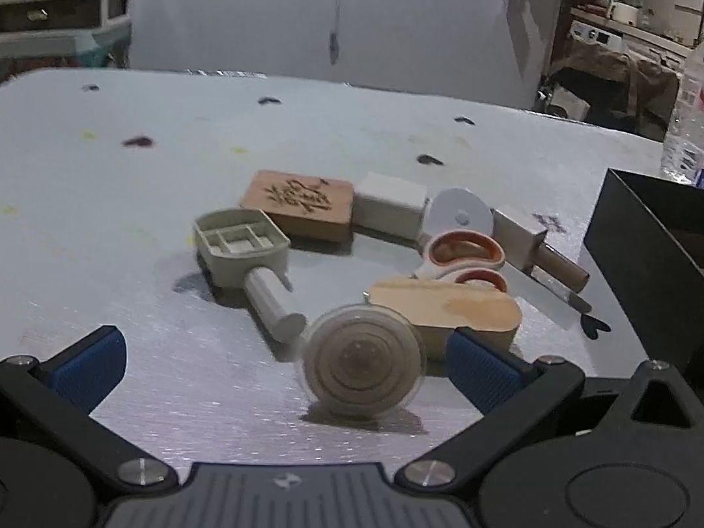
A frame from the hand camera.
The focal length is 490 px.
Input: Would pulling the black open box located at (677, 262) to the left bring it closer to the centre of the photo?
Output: Yes
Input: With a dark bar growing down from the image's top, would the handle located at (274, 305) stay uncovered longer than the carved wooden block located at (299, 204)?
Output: Yes
